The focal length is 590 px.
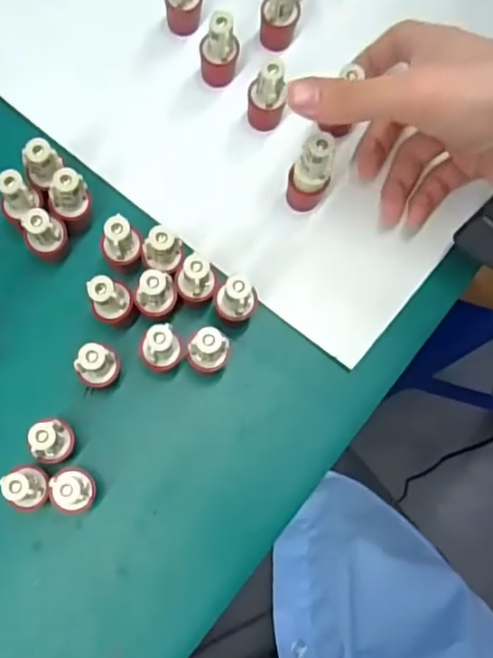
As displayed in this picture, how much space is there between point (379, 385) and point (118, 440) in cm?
15.1

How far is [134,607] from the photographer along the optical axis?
0.296 meters

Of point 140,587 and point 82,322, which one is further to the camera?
point 82,322

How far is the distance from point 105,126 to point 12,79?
6.5 centimetres

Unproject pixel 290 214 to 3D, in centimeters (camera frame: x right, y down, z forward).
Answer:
(2.4, -6.7, 37.1)

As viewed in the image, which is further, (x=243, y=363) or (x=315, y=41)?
(x=315, y=41)

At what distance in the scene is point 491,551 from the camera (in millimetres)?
1119

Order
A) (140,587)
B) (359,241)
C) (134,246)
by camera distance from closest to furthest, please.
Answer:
(140,587), (134,246), (359,241)

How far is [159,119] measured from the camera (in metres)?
0.384

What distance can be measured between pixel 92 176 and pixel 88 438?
16.0 centimetres

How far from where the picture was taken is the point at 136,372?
334mm

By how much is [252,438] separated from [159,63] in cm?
24.5

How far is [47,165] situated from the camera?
0.326 metres

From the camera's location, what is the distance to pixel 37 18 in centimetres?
38.7

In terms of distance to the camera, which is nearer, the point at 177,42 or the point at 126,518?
the point at 126,518

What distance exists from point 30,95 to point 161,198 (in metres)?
0.107

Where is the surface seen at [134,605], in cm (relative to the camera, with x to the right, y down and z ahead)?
(-6.0, 14.8, 29.6)

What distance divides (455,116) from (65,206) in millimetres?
197

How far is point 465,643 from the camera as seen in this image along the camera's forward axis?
1.223 ft

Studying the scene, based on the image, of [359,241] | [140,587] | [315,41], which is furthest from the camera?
[315,41]

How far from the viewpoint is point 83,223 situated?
1.158 feet

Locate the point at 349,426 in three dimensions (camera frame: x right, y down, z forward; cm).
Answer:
(5.7, 5.6, 33.8)

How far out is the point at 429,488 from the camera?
1092 mm
